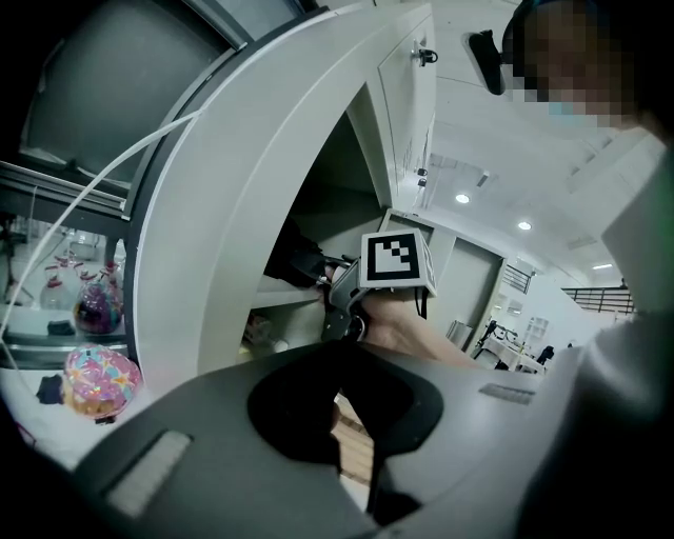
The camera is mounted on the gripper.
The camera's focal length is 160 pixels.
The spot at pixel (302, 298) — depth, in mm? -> 240 mm
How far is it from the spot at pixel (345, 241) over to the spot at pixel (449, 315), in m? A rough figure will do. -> 0.25 m
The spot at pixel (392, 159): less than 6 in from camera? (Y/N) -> N
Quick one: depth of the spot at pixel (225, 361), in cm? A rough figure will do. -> 8 cm
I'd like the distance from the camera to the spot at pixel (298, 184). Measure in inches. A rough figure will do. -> 3 in
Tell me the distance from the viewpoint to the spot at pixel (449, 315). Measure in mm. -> 245 mm
